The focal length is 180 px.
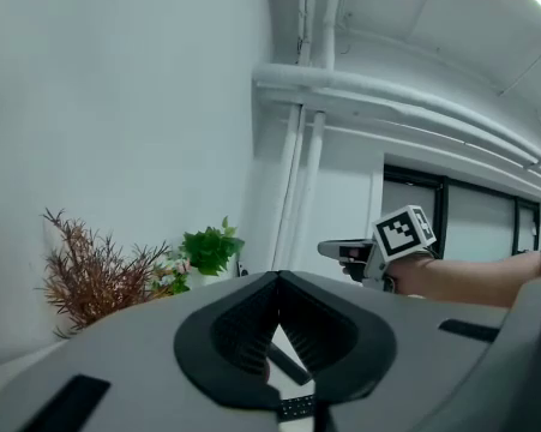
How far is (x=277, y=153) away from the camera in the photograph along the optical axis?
4.914ft

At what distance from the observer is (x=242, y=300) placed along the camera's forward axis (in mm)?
83

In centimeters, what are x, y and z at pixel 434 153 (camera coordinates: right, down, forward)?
(163.1, -56.5, 133.3)

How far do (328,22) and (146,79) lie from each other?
62.23 inches

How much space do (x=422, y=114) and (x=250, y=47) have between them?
54.19 inches

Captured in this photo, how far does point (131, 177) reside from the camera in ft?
1.306

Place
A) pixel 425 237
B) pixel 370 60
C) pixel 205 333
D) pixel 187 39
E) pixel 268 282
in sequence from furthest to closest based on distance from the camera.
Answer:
pixel 370 60 > pixel 187 39 > pixel 425 237 > pixel 268 282 > pixel 205 333

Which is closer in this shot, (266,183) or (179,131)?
(179,131)

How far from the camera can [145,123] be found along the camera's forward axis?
1.277ft

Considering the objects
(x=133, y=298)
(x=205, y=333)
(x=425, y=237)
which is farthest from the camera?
(x=133, y=298)

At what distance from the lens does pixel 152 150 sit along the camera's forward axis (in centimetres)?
44.6

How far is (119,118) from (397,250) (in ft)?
1.967

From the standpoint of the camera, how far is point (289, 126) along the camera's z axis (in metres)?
1.290

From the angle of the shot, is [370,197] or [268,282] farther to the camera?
[370,197]

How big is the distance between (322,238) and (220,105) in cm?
119.2

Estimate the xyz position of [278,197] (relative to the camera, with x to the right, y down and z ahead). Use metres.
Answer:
(0.059, -0.132, 1.282)

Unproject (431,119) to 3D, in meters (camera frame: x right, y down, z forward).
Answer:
(1.275, -0.715, 0.999)

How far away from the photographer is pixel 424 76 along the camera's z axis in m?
1.189

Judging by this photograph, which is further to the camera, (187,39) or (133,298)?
(187,39)

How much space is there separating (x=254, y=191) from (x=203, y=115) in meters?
0.912

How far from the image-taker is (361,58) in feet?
4.070

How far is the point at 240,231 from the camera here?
1544mm

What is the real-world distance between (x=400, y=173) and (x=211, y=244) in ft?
6.330
